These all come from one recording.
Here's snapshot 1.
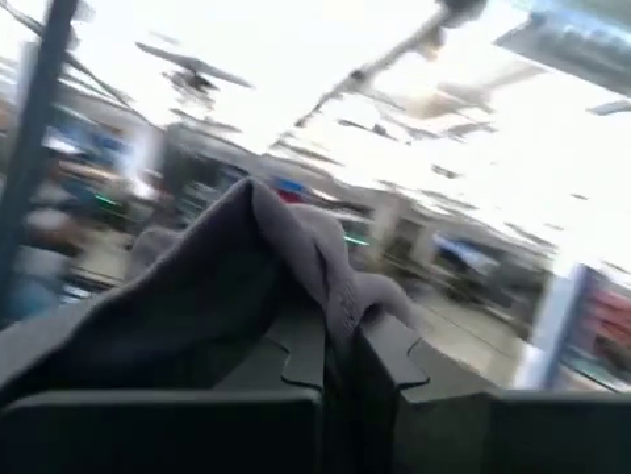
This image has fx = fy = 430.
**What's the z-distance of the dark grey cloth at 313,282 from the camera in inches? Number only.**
3.7

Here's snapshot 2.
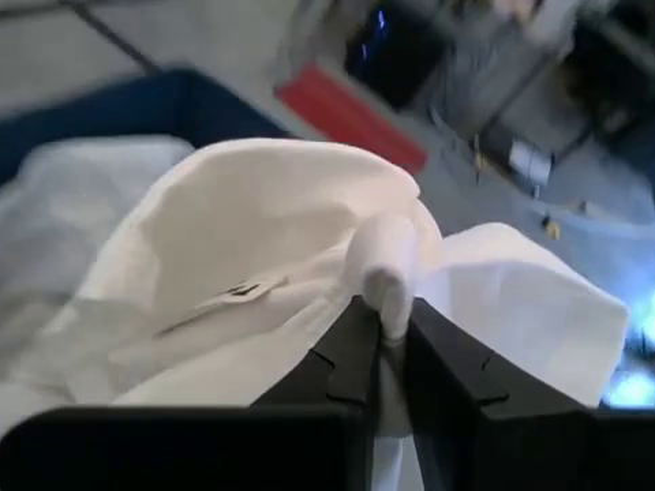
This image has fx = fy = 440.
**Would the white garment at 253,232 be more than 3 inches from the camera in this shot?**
Yes.

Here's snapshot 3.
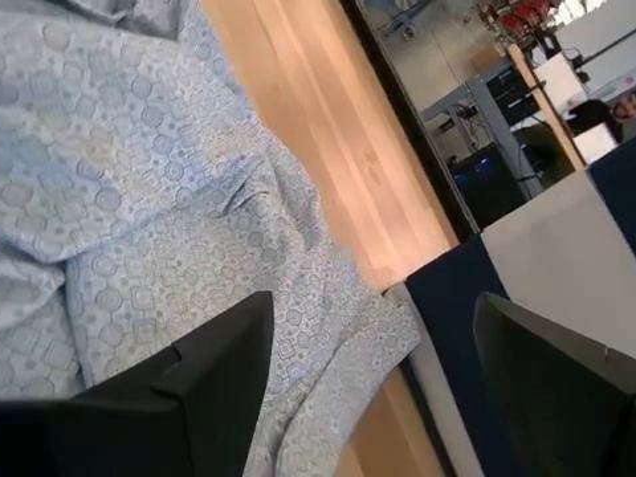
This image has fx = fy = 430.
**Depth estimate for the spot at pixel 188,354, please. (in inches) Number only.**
2.8

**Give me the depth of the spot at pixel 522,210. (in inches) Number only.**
9.5

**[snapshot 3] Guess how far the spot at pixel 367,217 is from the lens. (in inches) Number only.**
13.9

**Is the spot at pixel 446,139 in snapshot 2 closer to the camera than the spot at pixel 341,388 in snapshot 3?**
No.

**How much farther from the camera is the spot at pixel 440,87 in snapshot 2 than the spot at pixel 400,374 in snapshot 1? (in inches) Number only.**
110.4

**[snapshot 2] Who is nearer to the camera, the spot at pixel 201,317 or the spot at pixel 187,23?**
spot at pixel 201,317

